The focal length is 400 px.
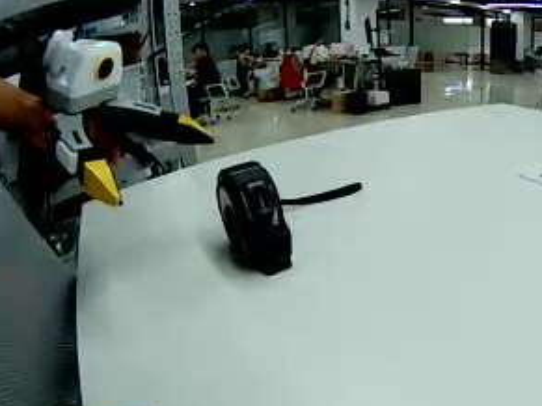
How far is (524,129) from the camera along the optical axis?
0.732 metres

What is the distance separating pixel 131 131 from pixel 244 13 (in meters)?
6.508

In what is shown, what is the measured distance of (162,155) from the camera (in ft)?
3.921

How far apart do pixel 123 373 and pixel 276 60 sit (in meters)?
5.961

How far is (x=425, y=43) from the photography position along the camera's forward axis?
18.273 ft

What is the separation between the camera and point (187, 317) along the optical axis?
310mm

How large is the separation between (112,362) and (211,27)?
6695mm

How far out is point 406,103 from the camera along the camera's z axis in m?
4.835

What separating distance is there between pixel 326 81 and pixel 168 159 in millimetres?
4611

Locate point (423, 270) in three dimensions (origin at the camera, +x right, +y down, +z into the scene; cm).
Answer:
(12.9, 5.8, 31.3)

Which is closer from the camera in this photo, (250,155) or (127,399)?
(127,399)

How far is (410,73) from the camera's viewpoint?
4.746 meters

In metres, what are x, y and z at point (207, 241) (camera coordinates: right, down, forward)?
(-0.071, 0.041, 0.433)

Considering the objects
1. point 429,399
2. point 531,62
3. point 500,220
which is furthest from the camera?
point 531,62

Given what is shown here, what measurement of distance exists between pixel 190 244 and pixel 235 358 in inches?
7.67

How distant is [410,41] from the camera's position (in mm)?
5554

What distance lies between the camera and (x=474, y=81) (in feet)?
15.911

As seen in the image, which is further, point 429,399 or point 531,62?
point 531,62

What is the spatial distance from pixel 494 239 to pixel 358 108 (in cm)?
474.2

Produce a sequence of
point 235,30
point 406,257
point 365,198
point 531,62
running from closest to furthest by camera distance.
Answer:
point 406,257
point 365,198
point 531,62
point 235,30

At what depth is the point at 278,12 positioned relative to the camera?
19.878 ft

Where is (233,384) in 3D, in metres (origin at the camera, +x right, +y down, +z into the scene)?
(-0.029, 0.115, 0.236)

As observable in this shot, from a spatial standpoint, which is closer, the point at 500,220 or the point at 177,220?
the point at 500,220
